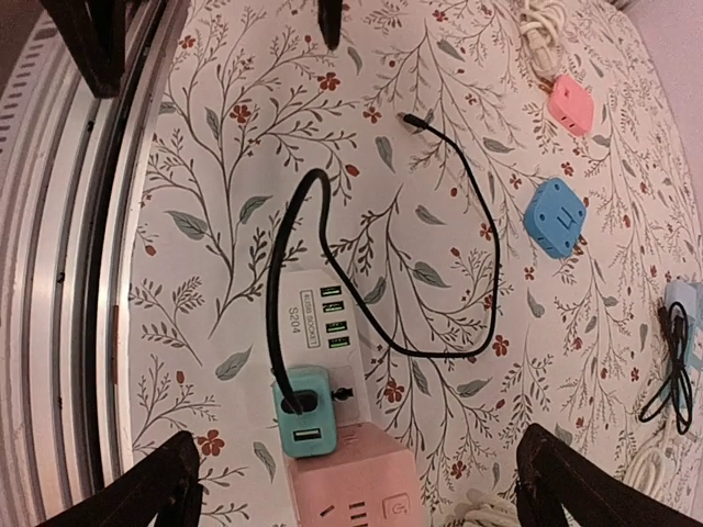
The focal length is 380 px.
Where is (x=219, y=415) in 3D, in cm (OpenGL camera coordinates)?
(-8.9, -10.2, -22.3)

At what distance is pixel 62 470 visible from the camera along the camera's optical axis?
0.185m

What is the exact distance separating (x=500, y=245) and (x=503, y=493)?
0.702ft

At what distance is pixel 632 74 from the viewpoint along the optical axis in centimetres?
42.0

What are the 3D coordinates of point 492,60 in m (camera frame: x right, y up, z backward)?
(0.145, 0.209, -0.335)

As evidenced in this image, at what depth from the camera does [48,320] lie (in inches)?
7.97

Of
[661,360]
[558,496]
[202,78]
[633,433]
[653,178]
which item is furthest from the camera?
[653,178]

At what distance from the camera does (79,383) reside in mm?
207

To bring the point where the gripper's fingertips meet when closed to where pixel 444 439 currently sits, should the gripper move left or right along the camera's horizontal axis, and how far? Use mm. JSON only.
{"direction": "right", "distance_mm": 67}

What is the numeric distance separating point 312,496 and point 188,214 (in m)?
0.193

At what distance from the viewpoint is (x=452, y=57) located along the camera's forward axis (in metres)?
0.321

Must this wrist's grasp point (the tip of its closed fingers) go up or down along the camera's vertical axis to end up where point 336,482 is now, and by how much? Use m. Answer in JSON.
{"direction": "down", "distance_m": 0.047}

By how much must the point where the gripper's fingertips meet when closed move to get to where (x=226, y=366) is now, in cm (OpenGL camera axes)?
(-8.4, -1.6, -13.8)

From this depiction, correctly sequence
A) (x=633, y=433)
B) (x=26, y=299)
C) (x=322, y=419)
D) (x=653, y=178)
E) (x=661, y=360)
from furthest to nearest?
(x=653, y=178), (x=661, y=360), (x=633, y=433), (x=26, y=299), (x=322, y=419)

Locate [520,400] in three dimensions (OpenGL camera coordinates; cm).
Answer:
(13.9, -11.5, -27.7)

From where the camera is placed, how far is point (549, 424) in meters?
0.280

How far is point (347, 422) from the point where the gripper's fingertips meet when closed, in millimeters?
128

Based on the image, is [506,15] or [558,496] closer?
[558,496]

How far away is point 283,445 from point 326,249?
13.9cm

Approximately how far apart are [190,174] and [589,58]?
508mm

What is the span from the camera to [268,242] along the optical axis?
0.252m

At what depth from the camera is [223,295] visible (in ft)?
0.781

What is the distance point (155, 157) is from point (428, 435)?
11.28 inches

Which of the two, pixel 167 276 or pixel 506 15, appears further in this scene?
pixel 506 15

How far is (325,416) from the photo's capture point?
0.161 m

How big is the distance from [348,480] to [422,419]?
0.118 meters

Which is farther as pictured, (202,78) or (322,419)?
(202,78)
